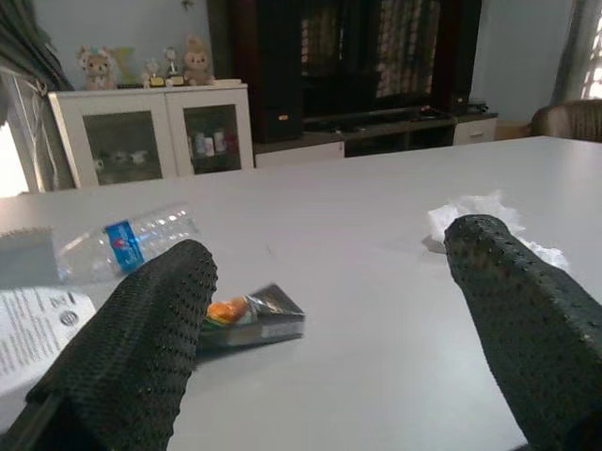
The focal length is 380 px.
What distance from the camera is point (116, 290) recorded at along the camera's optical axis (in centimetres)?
7.2

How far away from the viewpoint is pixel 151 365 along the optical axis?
64mm

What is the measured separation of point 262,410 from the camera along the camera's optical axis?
0.717 ft

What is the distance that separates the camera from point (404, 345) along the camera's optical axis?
0.265 meters

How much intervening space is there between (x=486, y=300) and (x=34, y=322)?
221 mm

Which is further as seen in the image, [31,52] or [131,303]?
[31,52]

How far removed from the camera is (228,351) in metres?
0.266

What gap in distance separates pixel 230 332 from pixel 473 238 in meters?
0.199

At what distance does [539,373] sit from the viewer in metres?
0.062

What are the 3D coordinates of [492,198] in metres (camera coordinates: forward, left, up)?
(0.413, -0.207, 0.030)

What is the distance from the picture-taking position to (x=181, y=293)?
3.03 inches

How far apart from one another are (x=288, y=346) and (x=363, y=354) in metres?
0.054

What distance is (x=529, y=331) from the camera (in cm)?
6.6

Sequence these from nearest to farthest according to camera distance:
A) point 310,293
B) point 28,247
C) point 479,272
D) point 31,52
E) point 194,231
point 479,272 → point 28,247 → point 310,293 → point 194,231 → point 31,52

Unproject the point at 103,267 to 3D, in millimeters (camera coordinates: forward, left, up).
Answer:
(365, 194, -40)

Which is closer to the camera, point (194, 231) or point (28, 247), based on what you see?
point (28, 247)

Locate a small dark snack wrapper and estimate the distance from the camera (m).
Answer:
(249,318), 0.255 m

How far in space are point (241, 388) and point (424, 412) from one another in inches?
4.32
